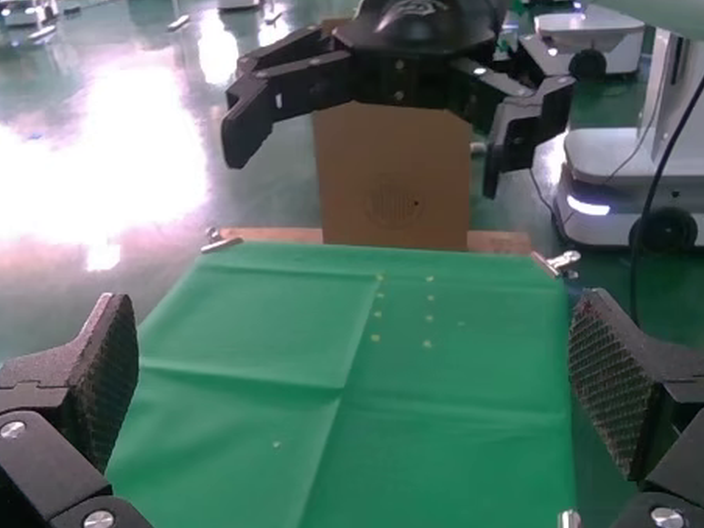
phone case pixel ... Not found
brown cardboard box pixel ... 396,190
